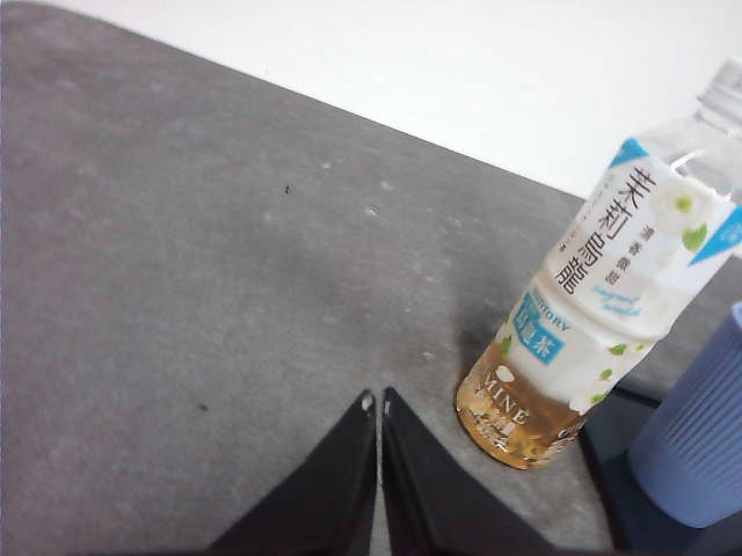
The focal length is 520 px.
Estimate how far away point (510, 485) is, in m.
0.273
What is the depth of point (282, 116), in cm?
57.6
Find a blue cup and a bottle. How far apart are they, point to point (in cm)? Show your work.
Blue cup: pixel (686, 452), depth ~ 28.0 cm
Bottle: pixel (657, 226), depth ~ 20.7 cm
Offset in the image plane ~ 12.5 cm
Depth offset = 28.0 - 20.7 = 7.3 cm
Total distance = sqrt(offset in the image plane**2 + depth offset**2) = sqrt(12.5**2 + 7.3**2) = 14.5 cm
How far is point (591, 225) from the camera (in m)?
0.228
